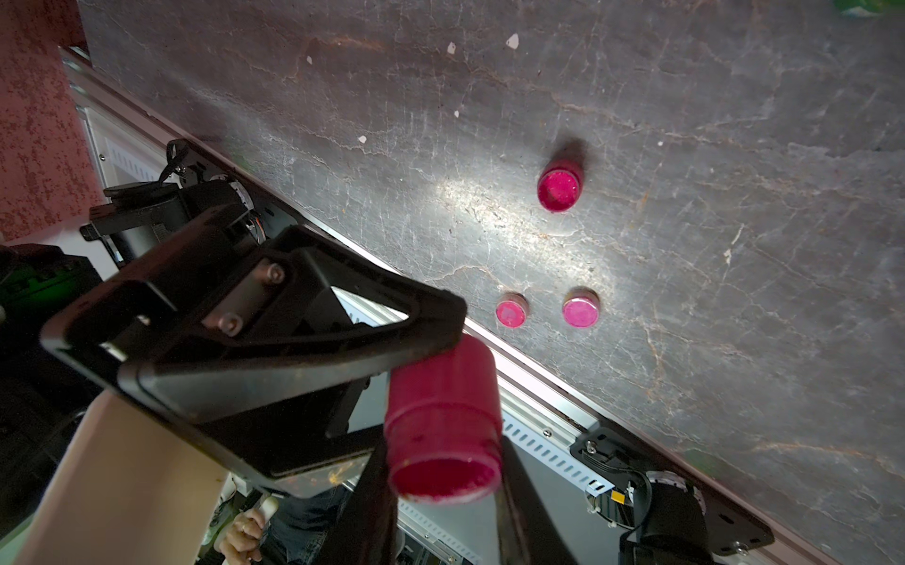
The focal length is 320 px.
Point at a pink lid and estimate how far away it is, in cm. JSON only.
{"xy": [582, 302], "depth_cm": 29.2}
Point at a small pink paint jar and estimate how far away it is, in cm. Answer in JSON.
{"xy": [561, 181], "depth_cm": 23.4}
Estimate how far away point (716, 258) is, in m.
0.24
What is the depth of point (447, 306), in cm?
9.1
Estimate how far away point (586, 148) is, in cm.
24.4
